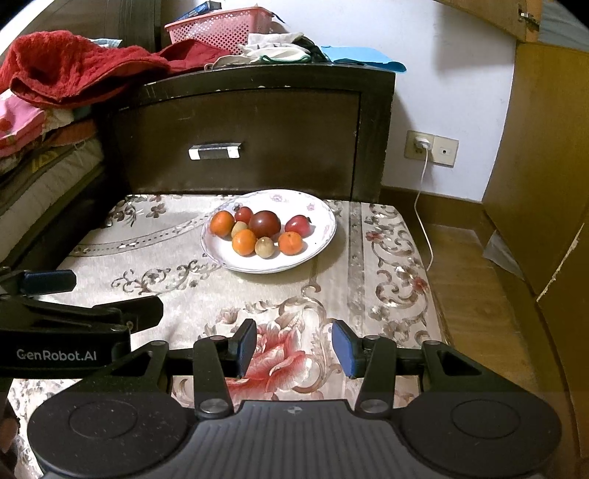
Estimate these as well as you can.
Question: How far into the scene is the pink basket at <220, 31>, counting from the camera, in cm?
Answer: ~43.8 cm

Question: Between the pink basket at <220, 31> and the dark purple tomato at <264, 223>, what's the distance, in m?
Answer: ~0.496 m

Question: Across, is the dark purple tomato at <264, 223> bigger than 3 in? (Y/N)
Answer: N

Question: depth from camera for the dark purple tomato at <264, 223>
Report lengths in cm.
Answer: ~34.7 cm

